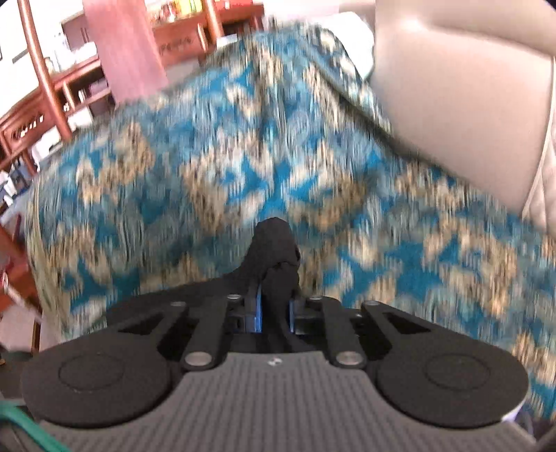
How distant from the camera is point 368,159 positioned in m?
0.350

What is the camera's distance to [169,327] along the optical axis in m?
0.068

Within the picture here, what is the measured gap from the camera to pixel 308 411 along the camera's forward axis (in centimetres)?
3.9

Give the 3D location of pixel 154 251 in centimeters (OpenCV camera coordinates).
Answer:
(-13.7, 3.6, 26.7)

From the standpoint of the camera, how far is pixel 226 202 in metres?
0.296

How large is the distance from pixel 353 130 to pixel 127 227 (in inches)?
12.96

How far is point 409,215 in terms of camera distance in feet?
0.844

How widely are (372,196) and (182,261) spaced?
22.7 cm

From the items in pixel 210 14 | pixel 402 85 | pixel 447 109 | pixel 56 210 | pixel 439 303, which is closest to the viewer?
pixel 439 303

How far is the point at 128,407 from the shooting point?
35mm

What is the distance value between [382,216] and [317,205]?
0.255ft

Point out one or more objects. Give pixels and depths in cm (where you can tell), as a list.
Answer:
- pink post (122, 45): 36.1 cm
- pants (275, 243)
- patterned cloth (243, 156): 30.1 cm

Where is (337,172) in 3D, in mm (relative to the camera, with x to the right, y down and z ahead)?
(83, -63, 343)

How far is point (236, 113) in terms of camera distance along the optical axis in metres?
0.314

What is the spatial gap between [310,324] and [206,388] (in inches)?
1.99

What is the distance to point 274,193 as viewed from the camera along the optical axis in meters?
0.317

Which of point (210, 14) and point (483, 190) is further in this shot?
point (210, 14)

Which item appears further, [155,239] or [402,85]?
[402,85]
